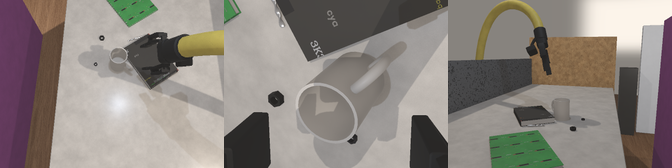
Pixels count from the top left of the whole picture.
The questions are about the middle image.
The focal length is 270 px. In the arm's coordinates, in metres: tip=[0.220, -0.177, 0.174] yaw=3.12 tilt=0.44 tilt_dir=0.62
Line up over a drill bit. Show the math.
Drill bit: pixel (276, 7)
Spot straight below the gripper: (419, 26)
Error right in the picture ~ -0.169 m
Error up in the picture ~ 0.005 m
Picture right, in the arm's axes = (cos(yaw), sin(yaw)) = (cos(3.12), sin(3.12)) = (-1.000, 0.022)
Picture up, in the arm's axes = (-sin(yaw), cos(yaw)) = (-0.022, -1.000)
Move = error right * picture right + error up * picture up = -0.169 * (-1.000, 0.022) + 0.005 * (-0.022, -1.000) = (0.169, -0.009) m
New position = tip + move = (0.220, -0.177) + (0.169, -0.009) = (0.389, -0.186) m
Distance to move = sqrt(0.169**2 + (-0.009)**2) = 0.169 m
Lined up already (within 0.02 m)? 0.169 >= 0.02, so no
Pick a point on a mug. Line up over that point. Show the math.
Mug: pixel (331, 106)
Spot straight below the gripper: (419, 26)
Error right in the picture ~ -0.084 m
Error up in the picture ~ -0.094 m
Picture right, in the arm's axes = (cos(yaw), sin(yaw)) = (cos(3.12), sin(3.12)) = (-1.000, 0.022)
Picture up, in the arm's axes = (-sin(yaw), cos(yaw)) = (-0.022, -1.000)
Move = error right * picture right + error up * picture up = -0.084 * (-1.000, 0.022) + (-0.094) * (-0.022, -1.000) = (0.086, 0.092) m
New position = tip + move = (0.220, -0.177) + (0.086, 0.092) = (0.306, -0.085) m
Distance to move = sqrt(0.086**2 + 0.092**2) = 0.126 m
Lined up already (within 0.02 m)? 0.126 >= 0.02, so no
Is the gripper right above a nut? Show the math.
Nut: pixel (353, 140)
Spot straight below the gripper: (419, 26)
Error right in the picture ~ -0.072 m
Error up in the picture ~ -0.162 m
Picture right, in the arm's axes = (cos(yaw), sin(yaw)) = (cos(3.12), sin(3.12)) = (-1.000, 0.022)
Picture up, in the arm's axes = (-sin(yaw), cos(yaw)) = (-0.022, -1.000)
Move = error right * picture right + error up * picture up = -0.072 * (-1.000, 0.022) + (-0.162) * (-0.022, -1.000) = (0.076, 0.160) m
New position = tip + move = (0.220, -0.177) + (0.076, 0.160) = (0.296, -0.017) m
Distance to move = sqrt(0.076**2 + 0.160**2) = 0.177 m
Lined up (within 0.02 m)? 0.177 >= 0.02, so no
